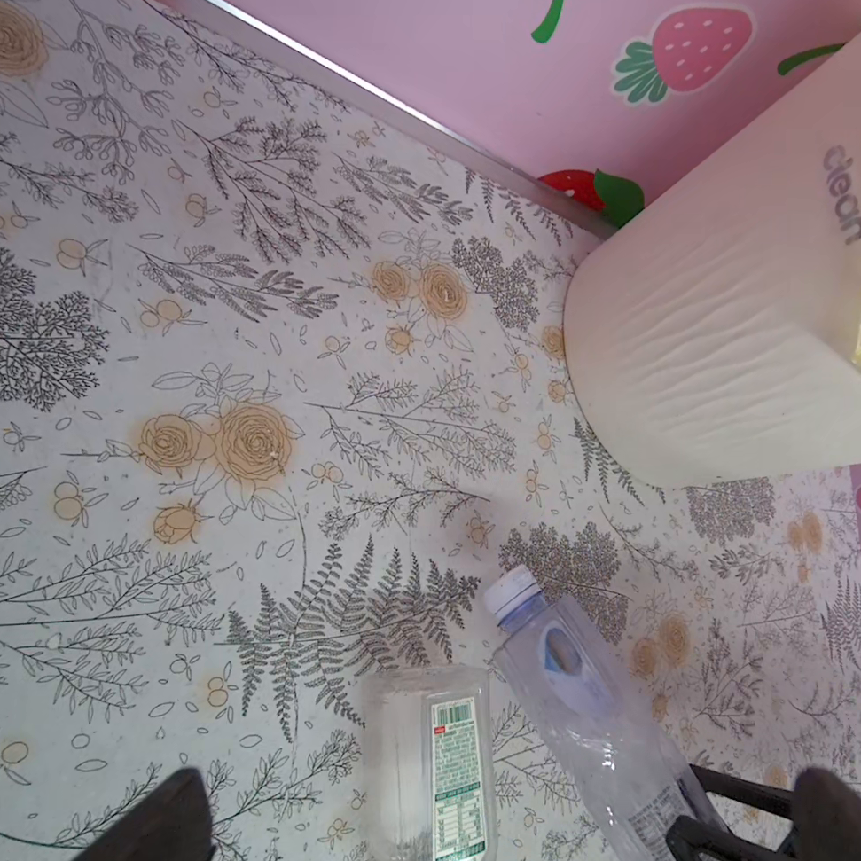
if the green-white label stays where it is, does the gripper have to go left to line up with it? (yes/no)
yes
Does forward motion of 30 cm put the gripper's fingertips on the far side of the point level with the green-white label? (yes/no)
yes
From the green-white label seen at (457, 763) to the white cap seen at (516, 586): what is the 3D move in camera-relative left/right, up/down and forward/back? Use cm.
3.2 cm to the right; 6.8 cm up; 8.6 cm forward
